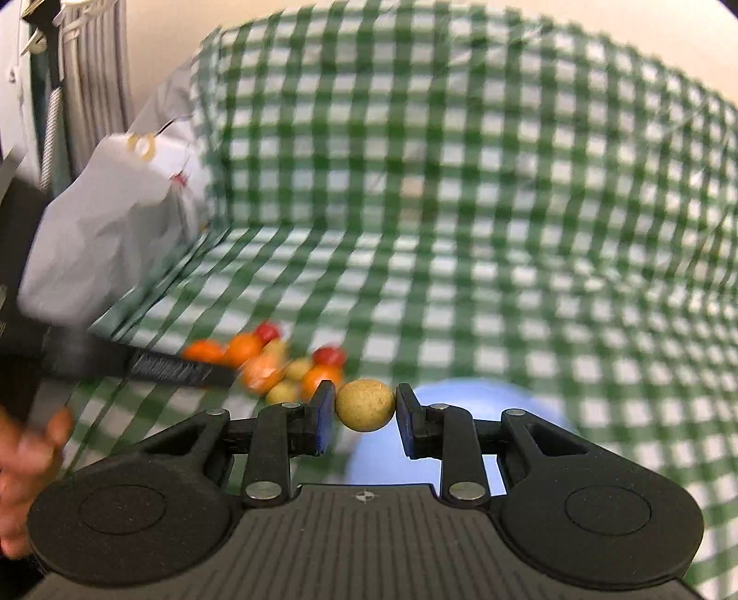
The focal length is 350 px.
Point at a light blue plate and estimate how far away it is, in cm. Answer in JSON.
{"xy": [377, 461], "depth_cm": 26.2}
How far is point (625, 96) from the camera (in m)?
0.376
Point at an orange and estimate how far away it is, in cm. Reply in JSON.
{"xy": [244, 346], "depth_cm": 34.2}
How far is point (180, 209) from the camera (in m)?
0.491
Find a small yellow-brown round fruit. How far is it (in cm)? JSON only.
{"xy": [365, 403], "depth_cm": 12.5}
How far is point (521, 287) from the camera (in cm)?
45.6
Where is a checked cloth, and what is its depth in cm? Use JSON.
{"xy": [442, 190], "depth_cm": 52.9}
